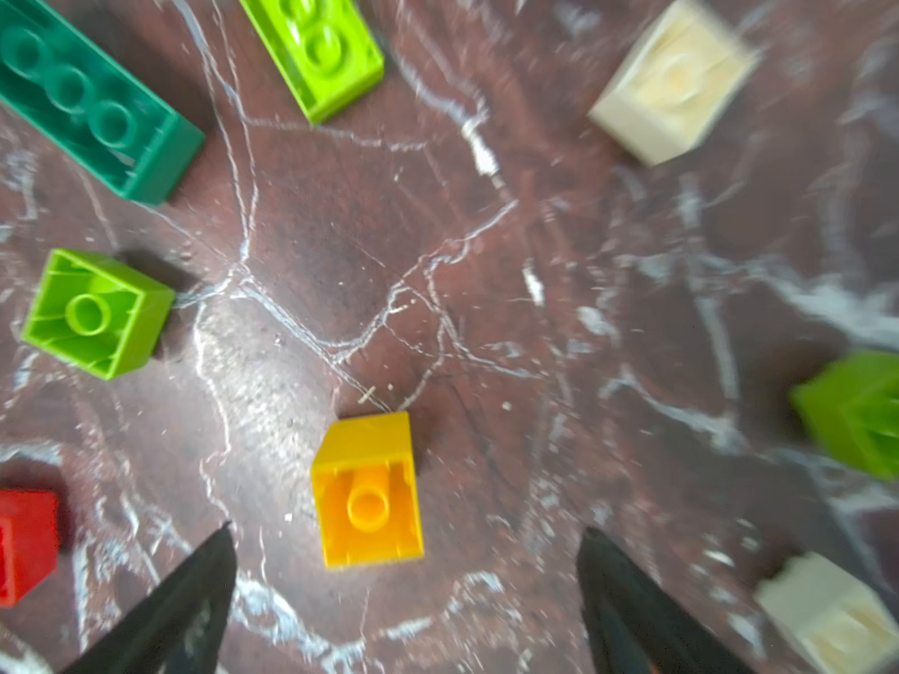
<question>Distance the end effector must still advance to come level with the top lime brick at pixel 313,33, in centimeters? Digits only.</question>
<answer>9.6</answer>
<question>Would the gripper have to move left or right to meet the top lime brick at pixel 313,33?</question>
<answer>left</answer>
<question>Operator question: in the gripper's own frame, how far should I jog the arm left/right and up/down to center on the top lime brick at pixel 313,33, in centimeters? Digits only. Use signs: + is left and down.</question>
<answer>3.2, -11.5</answer>
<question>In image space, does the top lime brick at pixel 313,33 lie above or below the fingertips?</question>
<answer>Above</answer>
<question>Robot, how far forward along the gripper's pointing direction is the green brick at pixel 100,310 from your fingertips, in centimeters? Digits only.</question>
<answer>6.0</answer>
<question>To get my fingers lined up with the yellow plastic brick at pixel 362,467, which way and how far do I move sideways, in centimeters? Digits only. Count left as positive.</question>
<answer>1.4</answer>
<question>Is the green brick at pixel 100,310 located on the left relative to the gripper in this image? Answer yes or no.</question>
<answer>Yes</answer>
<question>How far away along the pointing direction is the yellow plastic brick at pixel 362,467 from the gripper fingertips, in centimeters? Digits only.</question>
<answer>2.8</answer>
